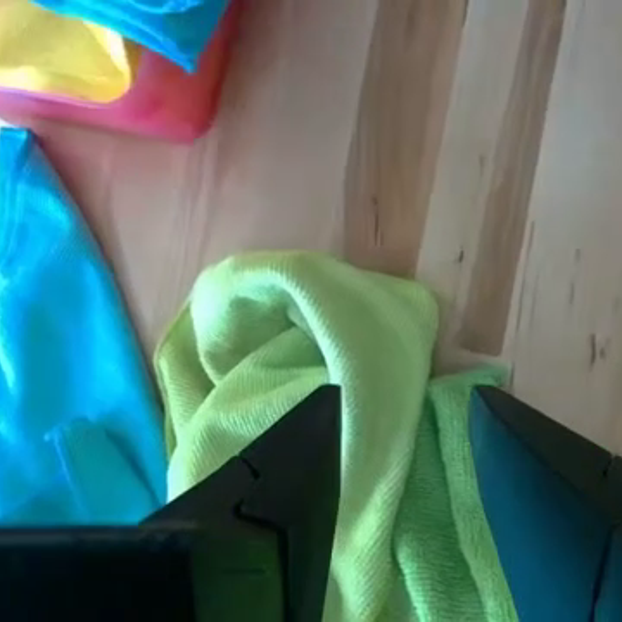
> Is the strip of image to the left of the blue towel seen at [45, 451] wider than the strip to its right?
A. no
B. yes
A
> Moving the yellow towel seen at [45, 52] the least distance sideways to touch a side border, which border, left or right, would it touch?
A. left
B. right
A
